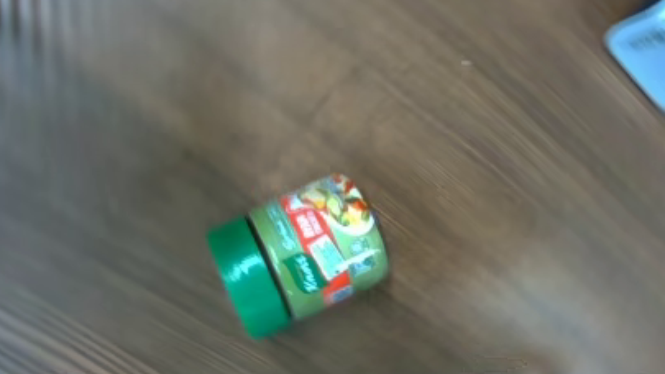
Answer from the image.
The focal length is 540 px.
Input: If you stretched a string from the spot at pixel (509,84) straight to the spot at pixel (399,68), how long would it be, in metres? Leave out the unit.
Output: 0.079
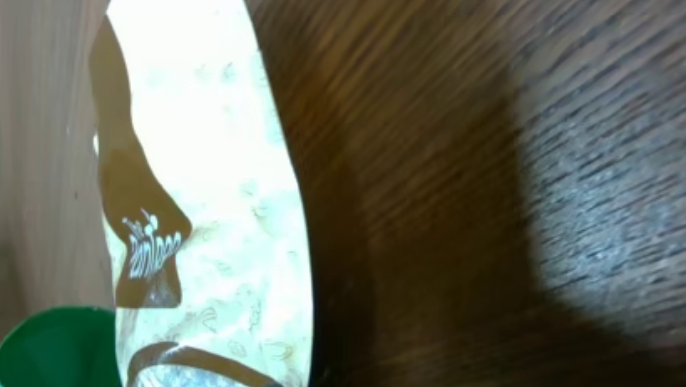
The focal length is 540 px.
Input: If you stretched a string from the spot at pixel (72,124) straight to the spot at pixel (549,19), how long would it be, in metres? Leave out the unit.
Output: 0.300
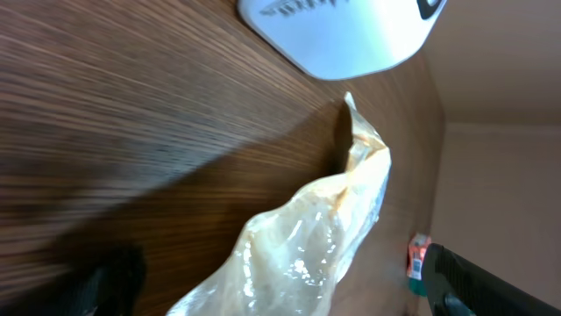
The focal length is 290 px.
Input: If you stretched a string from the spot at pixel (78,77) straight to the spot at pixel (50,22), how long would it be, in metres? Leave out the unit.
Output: 0.014
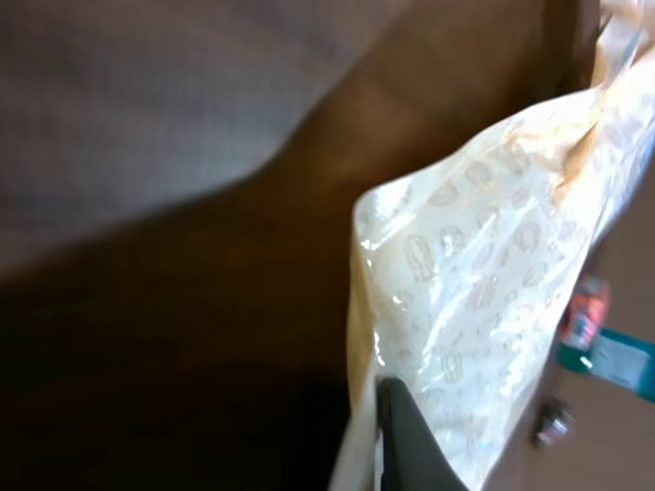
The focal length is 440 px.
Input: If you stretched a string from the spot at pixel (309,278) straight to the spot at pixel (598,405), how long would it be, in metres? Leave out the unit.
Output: 0.798
